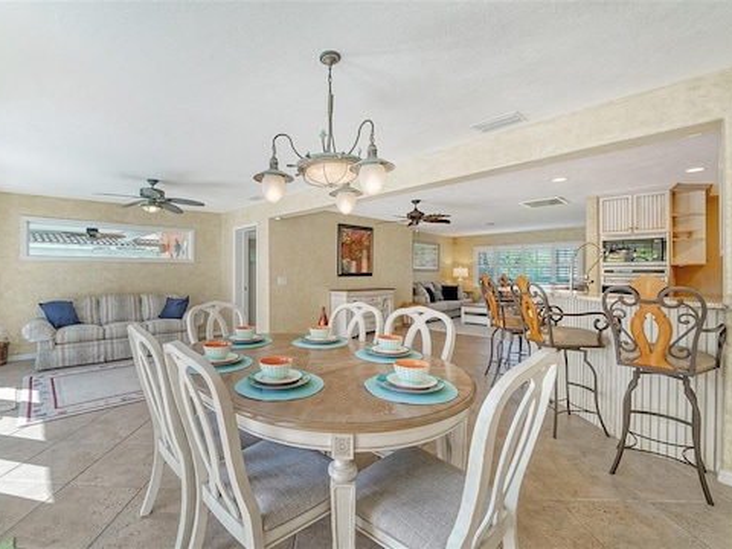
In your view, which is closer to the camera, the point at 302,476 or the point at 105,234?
the point at 302,476

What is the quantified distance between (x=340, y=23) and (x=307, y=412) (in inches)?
63.8

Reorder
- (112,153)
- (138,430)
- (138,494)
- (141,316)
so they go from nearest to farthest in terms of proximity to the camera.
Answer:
(138,494) < (138,430) < (112,153) < (141,316)

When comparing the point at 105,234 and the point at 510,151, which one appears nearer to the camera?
the point at 510,151

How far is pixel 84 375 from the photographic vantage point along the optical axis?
3.73 meters

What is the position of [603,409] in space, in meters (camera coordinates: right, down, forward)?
(1.81, 1.05, 3.02)

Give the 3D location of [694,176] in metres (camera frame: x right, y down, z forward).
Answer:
(3.59, -1.10, 4.44)

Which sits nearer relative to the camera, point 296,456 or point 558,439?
point 296,456

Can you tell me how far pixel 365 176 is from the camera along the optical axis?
181 cm

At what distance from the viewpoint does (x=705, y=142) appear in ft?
10.9

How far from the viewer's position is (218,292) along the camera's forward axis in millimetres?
6327

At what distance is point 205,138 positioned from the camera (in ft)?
9.12

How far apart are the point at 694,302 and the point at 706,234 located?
324 centimetres

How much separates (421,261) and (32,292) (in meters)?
8.30

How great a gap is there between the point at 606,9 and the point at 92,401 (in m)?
4.46

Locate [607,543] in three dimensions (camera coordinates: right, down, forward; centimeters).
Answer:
(106, 121, 174)

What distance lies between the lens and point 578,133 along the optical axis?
2.58 metres

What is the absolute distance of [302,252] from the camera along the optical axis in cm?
580

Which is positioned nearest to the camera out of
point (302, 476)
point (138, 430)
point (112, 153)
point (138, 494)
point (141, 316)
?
point (302, 476)

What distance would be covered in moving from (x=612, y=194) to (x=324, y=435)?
5.64 meters

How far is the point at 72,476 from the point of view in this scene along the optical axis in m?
1.92

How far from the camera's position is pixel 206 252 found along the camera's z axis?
616 cm

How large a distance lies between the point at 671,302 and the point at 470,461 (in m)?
2.14
